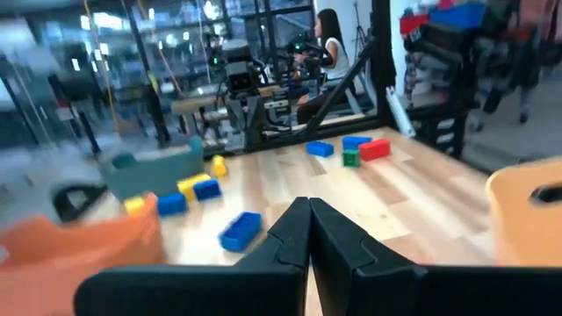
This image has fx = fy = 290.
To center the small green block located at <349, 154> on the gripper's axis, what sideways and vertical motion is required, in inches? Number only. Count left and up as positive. [-4.4, -4.5]
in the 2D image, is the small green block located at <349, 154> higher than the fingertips yes
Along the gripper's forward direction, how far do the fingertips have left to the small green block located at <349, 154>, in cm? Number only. 41.1
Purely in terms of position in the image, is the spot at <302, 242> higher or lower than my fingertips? lower
